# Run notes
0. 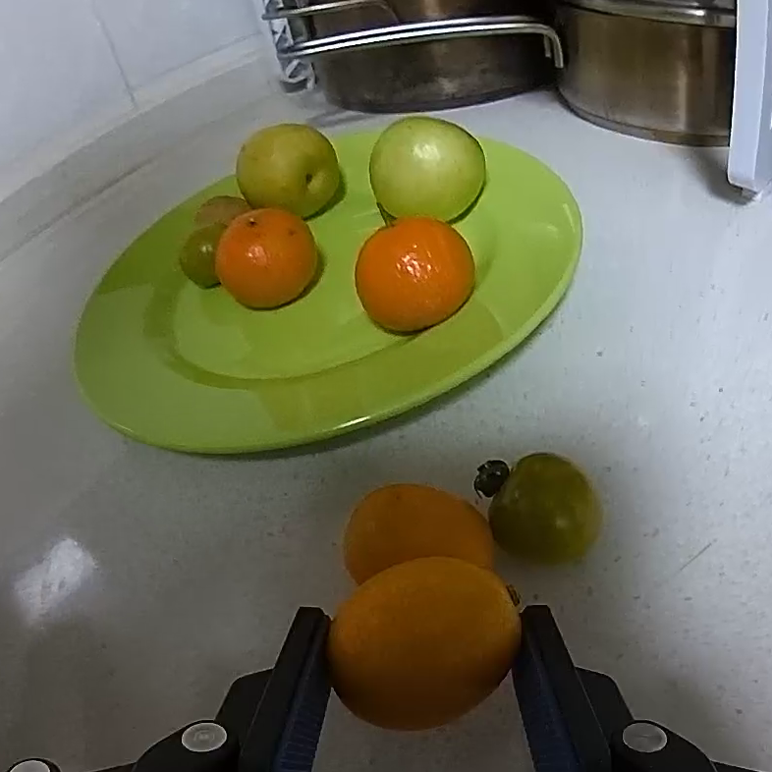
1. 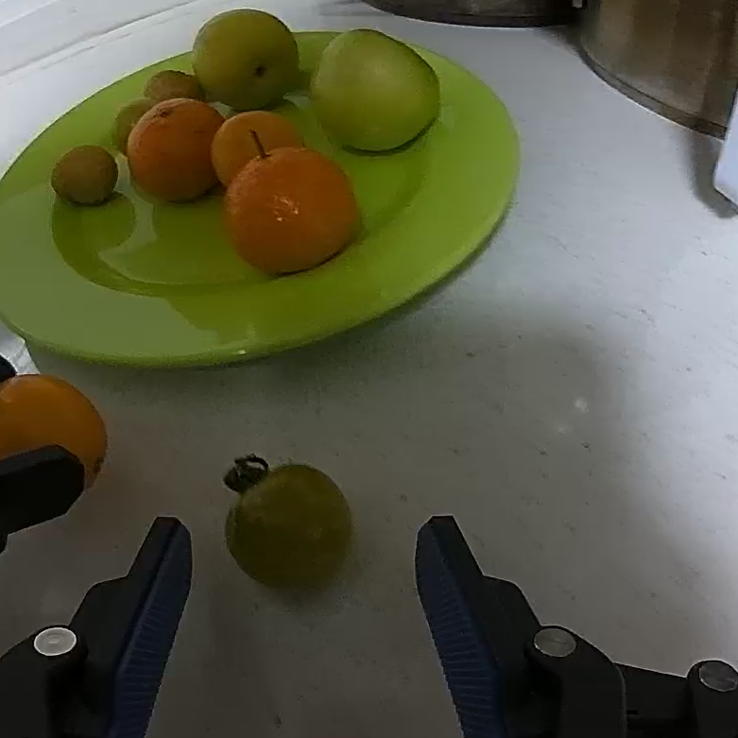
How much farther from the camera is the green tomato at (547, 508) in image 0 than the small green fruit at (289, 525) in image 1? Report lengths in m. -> 0.022 metres.
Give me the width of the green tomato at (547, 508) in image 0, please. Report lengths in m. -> 0.027 metres.
